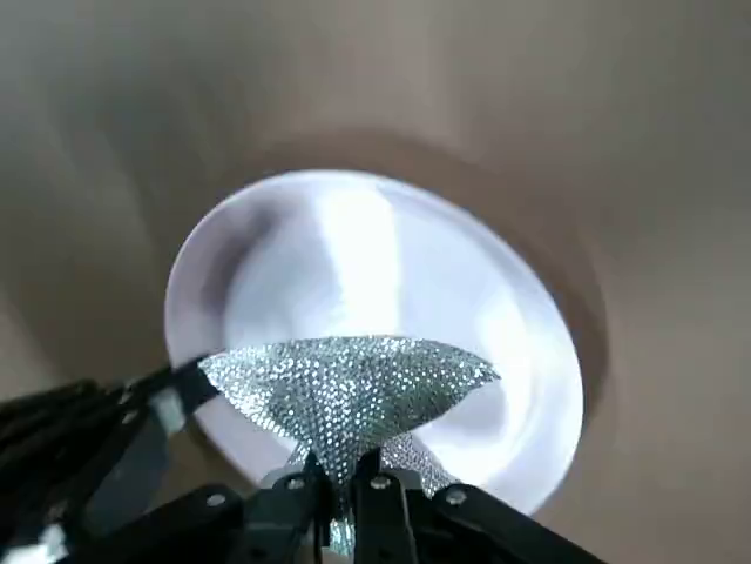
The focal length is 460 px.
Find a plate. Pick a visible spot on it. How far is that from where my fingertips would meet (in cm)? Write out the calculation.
Where the fingertips would meet: at (352, 443), depth ≈ 15.6 cm
Plate: at (311, 253), depth ≈ 20.2 cm
Ahead = object depth - fingertip depth = 20.2 - 15.6 = 4.6 cm
Right of the fingertips ≈ -2.0 cm
Down from the fingertips ≈ -6.8 cm
Straight-line distance = √(ahead² + right² + down²) = √(4.6² + (-2.0)² + (-6.8)²) = 8.4 cm
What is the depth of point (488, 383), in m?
0.200
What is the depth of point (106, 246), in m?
0.242
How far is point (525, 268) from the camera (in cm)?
17.1
